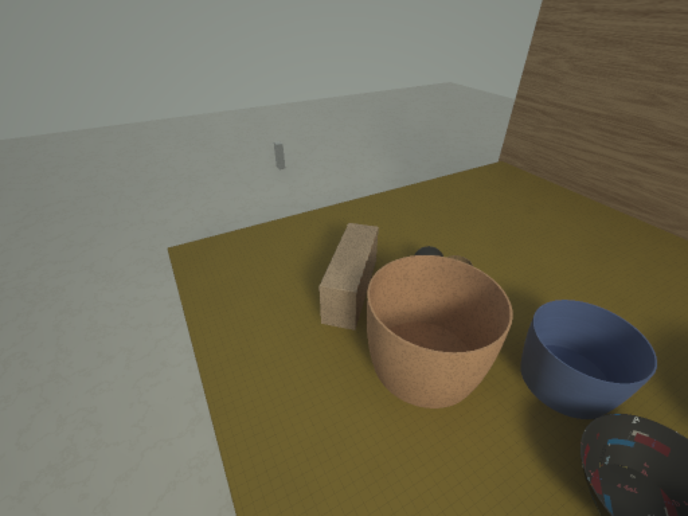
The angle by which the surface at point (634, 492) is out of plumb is 90 deg.
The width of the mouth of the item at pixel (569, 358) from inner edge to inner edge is 12.6 cm.
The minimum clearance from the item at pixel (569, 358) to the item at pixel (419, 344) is 3.8 cm.
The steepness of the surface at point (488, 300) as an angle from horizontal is 88 deg.
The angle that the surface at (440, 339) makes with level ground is 0 deg.
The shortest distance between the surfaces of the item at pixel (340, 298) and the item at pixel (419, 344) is 2.6 cm.
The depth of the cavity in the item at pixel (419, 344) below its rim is 12.0 cm.
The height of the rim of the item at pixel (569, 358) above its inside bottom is 8.1 cm.
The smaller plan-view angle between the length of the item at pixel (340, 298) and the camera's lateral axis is 76 deg.
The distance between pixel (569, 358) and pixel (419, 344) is 20.8 cm.
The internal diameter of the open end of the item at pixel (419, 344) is 16.5 cm.
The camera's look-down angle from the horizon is 37 deg.
